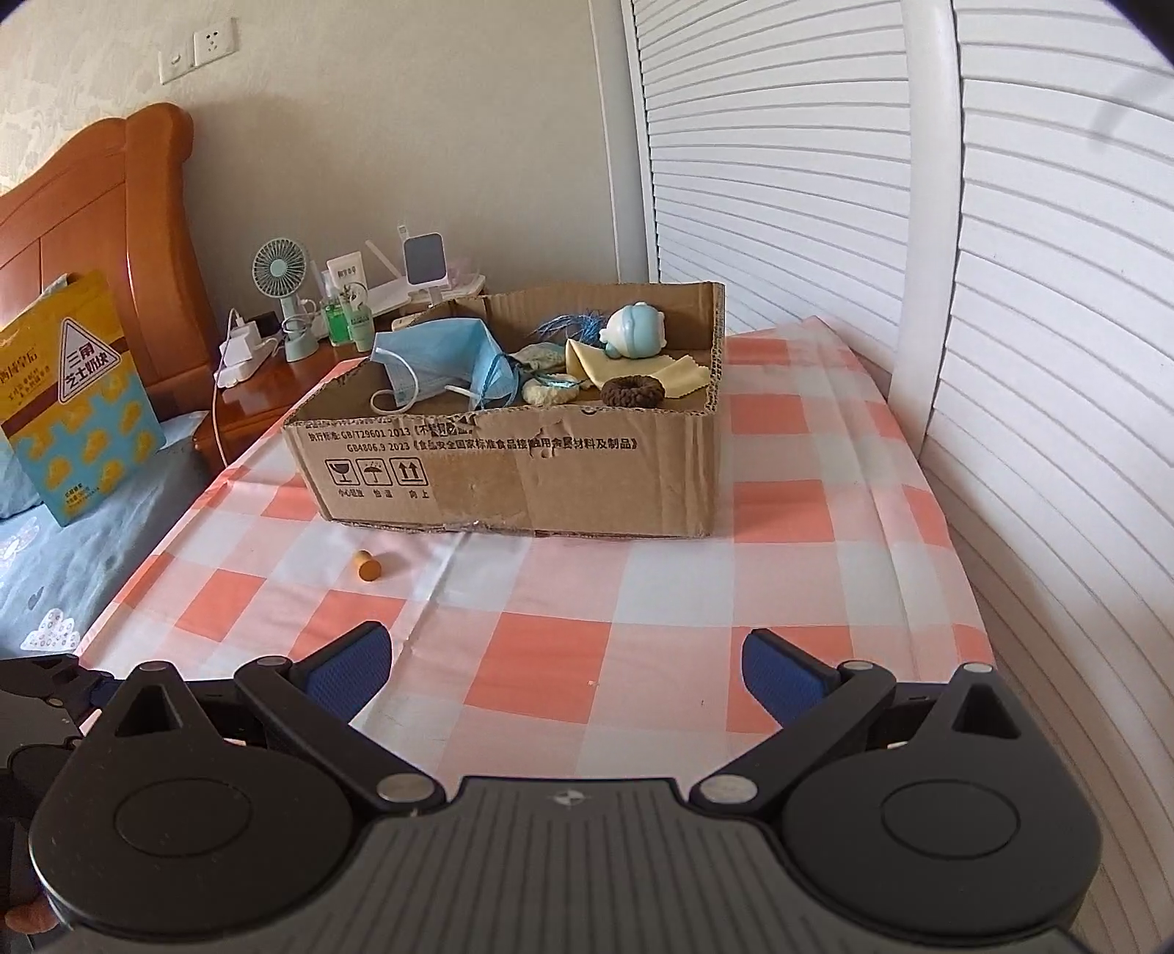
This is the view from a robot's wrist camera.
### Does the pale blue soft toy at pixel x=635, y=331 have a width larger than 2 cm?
yes

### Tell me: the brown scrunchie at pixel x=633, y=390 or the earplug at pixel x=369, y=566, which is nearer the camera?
the earplug

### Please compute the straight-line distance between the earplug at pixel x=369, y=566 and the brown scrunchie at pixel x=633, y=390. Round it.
19 cm

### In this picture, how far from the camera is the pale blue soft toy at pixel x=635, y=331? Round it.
42 cm

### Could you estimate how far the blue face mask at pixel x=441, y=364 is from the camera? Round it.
41 cm

